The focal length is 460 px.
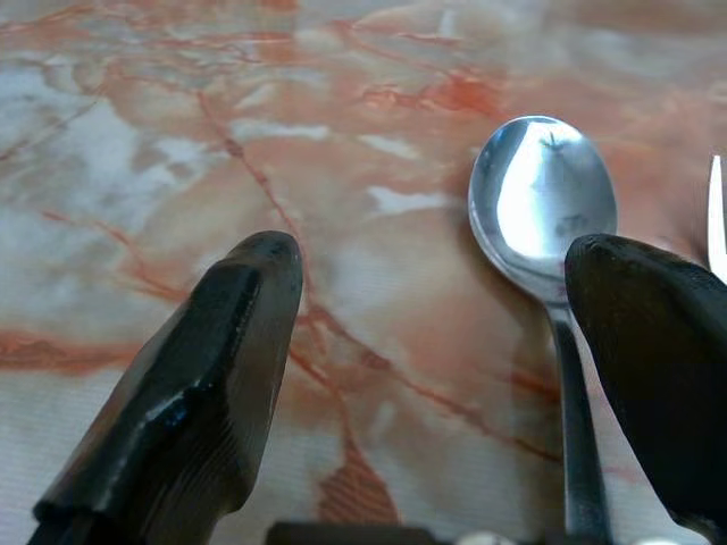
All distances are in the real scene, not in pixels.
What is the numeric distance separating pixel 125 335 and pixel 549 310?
4.30 inches

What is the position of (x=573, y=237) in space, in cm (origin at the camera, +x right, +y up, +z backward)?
(5.5, 0.8, -12.0)

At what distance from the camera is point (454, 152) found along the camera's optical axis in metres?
0.165

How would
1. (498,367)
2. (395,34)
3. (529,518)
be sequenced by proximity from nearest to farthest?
(529,518)
(498,367)
(395,34)

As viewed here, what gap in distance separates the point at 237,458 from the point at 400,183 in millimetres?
107

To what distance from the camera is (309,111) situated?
0.599 ft

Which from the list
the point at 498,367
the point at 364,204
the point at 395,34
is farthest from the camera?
the point at 395,34

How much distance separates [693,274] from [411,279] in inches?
2.71

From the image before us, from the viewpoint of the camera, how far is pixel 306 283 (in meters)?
0.128

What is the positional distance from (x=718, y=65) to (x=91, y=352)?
269 mm

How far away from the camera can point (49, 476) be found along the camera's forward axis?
0.096m

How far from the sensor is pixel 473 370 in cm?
11.1

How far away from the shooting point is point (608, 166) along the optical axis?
159 millimetres

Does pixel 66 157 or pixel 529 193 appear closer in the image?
pixel 529 193

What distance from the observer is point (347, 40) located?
0.726 feet

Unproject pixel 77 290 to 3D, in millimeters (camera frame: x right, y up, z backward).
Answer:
(-79, -6, -127)

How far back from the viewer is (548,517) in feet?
0.298

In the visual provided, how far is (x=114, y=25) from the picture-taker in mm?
233

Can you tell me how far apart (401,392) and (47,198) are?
132mm

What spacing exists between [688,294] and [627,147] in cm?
12.1

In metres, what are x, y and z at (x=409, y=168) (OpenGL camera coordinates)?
(0.016, 0.035, -0.160)

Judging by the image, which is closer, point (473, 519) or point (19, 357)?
point (473, 519)

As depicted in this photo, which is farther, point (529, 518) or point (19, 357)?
point (19, 357)
